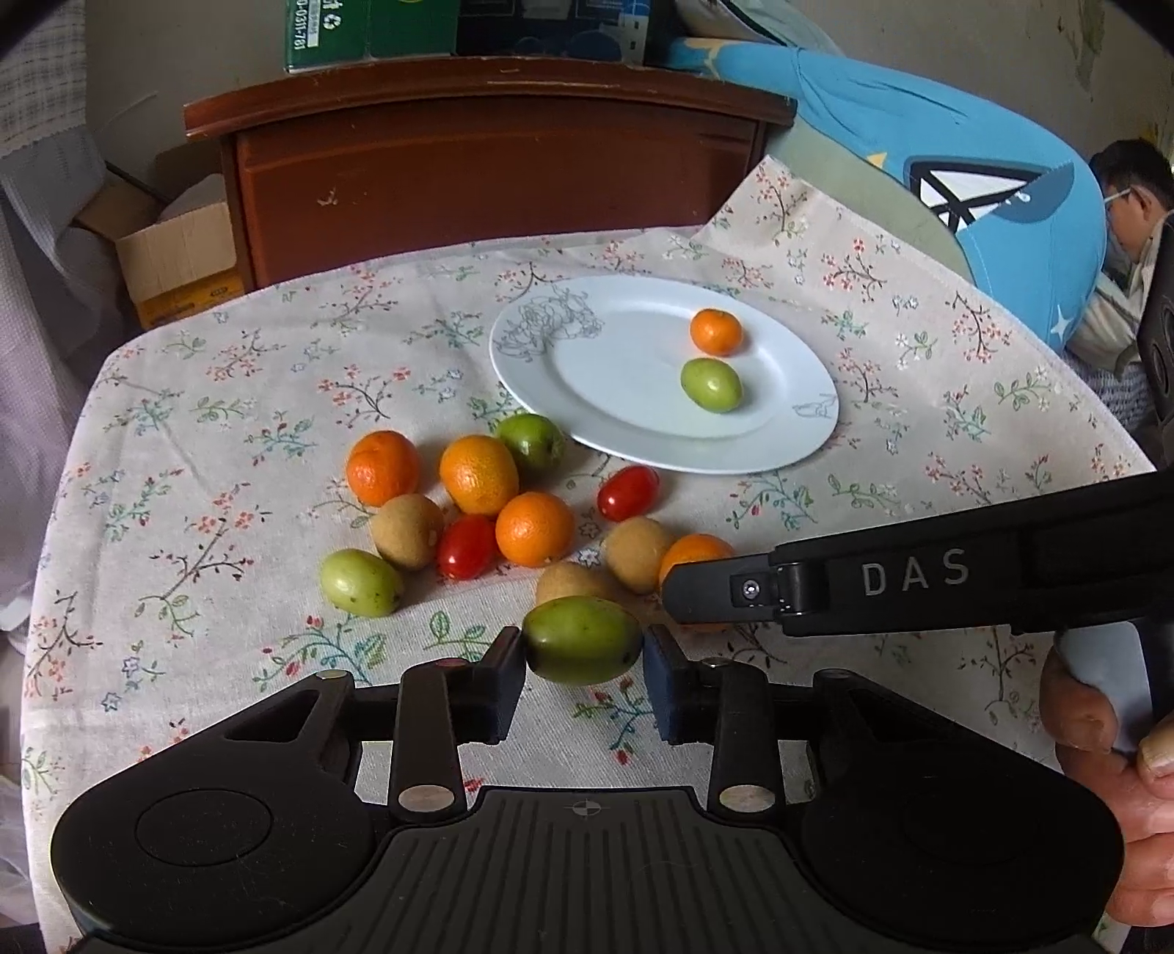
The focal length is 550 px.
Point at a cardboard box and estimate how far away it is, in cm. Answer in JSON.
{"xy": [179, 257], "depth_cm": 36.5}
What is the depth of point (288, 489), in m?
0.23
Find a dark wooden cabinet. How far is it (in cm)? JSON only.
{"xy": [483, 162], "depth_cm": 34.6}
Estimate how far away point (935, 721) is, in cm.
7.3
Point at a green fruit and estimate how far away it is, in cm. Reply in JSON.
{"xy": [582, 641], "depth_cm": 14.2}
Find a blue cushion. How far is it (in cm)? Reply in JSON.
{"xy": [954, 184], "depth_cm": 28.2}
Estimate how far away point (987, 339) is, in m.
0.30
